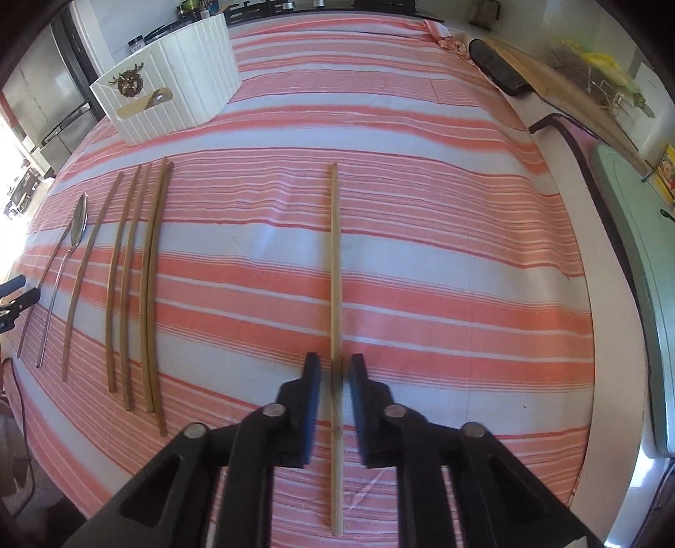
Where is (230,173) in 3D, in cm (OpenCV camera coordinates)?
(-8.3, -9.6, 18.5)

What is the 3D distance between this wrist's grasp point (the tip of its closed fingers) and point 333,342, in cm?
1.1

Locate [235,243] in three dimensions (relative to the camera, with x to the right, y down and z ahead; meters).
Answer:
(-0.063, -0.031, 0.159)

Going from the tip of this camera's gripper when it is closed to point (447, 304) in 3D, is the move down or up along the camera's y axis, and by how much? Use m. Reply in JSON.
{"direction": "up", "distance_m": 0.029}

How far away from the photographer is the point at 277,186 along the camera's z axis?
0.572 feet

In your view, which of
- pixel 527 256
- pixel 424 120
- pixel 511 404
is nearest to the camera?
pixel 511 404

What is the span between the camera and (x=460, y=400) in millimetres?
116

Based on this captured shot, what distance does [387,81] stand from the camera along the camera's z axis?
23.3 centimetres

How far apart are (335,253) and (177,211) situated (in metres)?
0.135

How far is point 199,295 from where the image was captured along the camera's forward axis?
0.481 feet

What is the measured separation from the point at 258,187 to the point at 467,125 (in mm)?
206

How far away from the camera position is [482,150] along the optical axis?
177 millimetres

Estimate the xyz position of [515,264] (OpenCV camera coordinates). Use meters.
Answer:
(0.122, -0.018, 0.142)

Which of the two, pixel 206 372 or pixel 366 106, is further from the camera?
pixel 366 106

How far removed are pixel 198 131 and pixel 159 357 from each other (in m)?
0.235

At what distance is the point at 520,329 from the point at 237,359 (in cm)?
16.7

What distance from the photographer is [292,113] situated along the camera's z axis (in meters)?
0.211

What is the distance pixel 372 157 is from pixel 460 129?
104 millimetres

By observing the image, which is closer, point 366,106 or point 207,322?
point 207,322

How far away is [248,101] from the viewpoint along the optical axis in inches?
9.12

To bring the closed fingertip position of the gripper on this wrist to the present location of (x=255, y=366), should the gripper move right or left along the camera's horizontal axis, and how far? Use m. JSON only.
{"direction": "left", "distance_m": 0.042}

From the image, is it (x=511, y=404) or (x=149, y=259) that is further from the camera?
(x=149, y=259)

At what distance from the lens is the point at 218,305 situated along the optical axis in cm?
14.4

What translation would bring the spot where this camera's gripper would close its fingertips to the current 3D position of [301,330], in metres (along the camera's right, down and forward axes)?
(-0.018, -0.016, 0.008)

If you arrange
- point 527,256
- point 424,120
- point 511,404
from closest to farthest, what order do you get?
point 511,404 → point 527,256 → point 424,120

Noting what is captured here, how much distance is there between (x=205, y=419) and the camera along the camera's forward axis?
119mm

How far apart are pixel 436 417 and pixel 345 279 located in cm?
9.1
